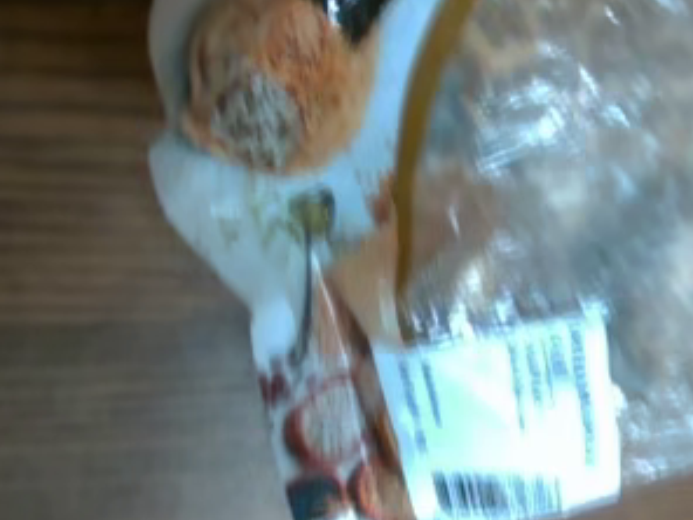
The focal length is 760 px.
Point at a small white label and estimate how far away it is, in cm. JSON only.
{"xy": [499, 397], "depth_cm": 12.9}
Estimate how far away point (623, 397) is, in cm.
13.3
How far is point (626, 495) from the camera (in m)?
0.20
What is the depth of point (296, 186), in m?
0.11
